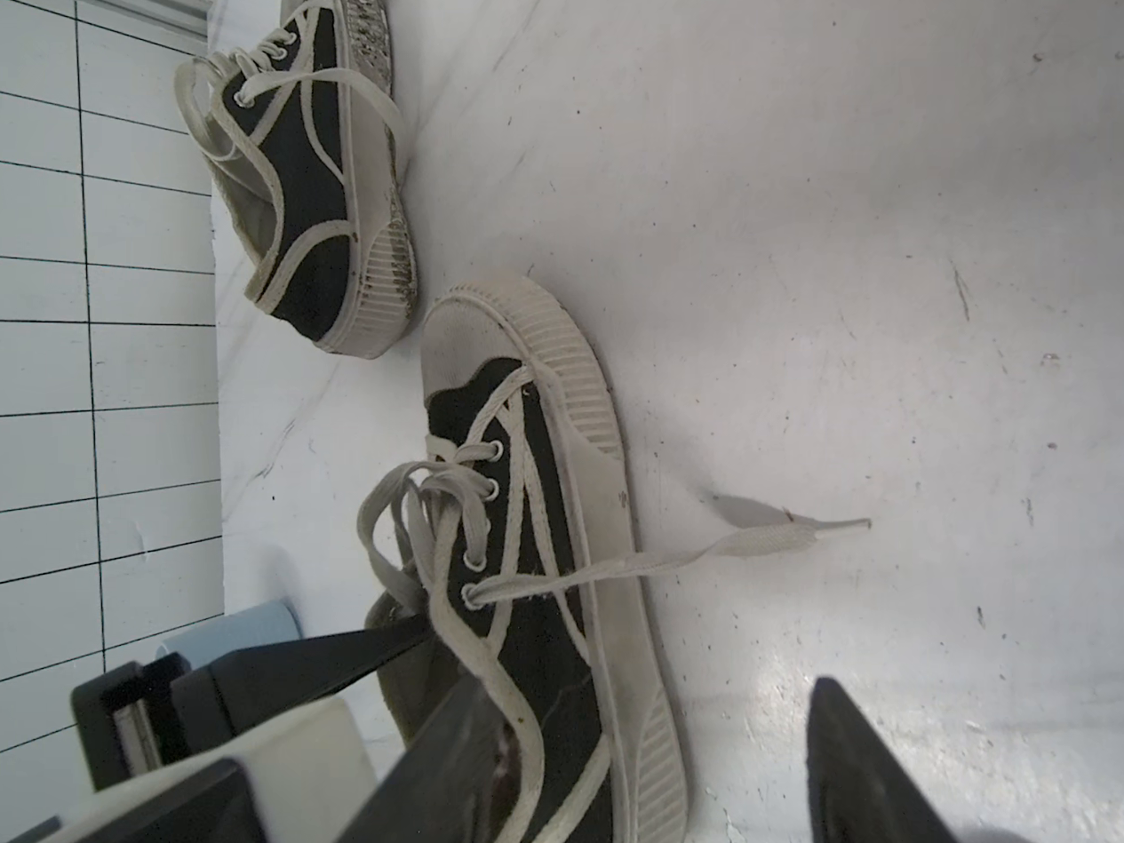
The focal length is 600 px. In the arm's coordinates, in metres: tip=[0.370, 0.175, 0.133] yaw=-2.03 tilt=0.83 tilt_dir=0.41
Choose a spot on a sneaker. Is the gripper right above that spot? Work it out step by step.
Sneaker: at (294, 122)
Spot straight below the gripper: (892, 558)
Error right in the picture ≈ -0.292 m
Error up in the picture ≈ 0.182 m
Picture right, in the arm's axes = (cos(yaw), sin(yaw)) = (cos(-2.03), sin(-2.03)) = (-0.443, -0.896)
Picture up, in the arm's axes = (-sin(yaw), cos(yaw)) = (0.896, -0.443)
Move = error right * picture right + error up * picture up = -0.292 * (-0.443, -0.896) + 0.182 * (0.896, -0.443) = (0.292, 0.181) m
Target = tip + move = (0.370, 0.175) + (0.292, 0.181) = (0.662, 0.356) m
Length of the move = sqrt(0.292^2 + 0.181^2) = 0.344 m
Lined up (within 0.02 m)? 0.344 >= 0.02, so no
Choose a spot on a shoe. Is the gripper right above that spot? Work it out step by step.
Shoe: at (525, 569)
Spot straight below the gripper: (892, 558)
Error right in the picture ≈ -0.116 m
Error up in the picture ≈ -0.014 m
Picture right, in the arm's axes = (cos(yaw), sin(yaw)) = (cos(-2.03), sin(-2.03)) = (-0.443, -0.896)
Picture up, in the arm's axes = (-sin(yaw), cos(yaw)) = (0.896, -0.443)
Move = error right * picture right + error up * picture up = -0.116 * (-0.443, -0.896) + (-0.014) * (0.896, -0.443) = (0.039, 0.110) m
Target = tip + move = (0.370, 0.175) + (0.039, 0.110) = (0.409, 0.285) m
Length of the move = sqrt(0.039^2 + 0.110^2) = 0.117 m
Lined up (within 0.02 m)? 0.117 >= 0.02, so no
